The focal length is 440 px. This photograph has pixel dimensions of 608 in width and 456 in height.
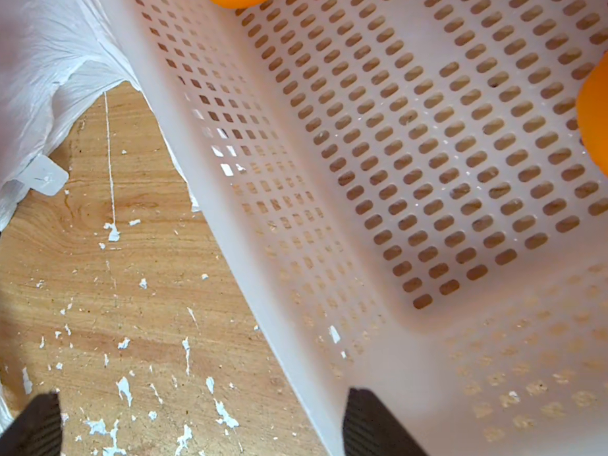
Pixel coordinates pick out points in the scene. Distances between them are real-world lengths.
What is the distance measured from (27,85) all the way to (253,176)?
0.800ft

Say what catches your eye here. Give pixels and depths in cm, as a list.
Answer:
- perforated basket (475, 395): 21.5 cm

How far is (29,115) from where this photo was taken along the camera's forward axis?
32.1cm

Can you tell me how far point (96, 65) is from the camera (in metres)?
0.322

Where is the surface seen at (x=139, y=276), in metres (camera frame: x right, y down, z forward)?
(-0.125, 0.034, 0.321)

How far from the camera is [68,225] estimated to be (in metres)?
0.336

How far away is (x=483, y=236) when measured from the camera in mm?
271

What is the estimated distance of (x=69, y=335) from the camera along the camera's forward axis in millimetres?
334

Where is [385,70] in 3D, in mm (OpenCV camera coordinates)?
(47, -91, 280)

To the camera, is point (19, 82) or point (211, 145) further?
point (19, 82)

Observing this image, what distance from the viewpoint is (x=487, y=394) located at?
0.692 ft

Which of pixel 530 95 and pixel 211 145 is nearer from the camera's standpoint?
pixel 211 145

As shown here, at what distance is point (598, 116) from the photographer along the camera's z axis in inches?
8.99

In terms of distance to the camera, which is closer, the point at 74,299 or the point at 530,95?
the point at 530,95

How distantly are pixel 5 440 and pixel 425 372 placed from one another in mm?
203

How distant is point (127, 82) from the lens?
1.064ft

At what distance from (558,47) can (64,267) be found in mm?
358

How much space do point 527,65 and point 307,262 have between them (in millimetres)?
163
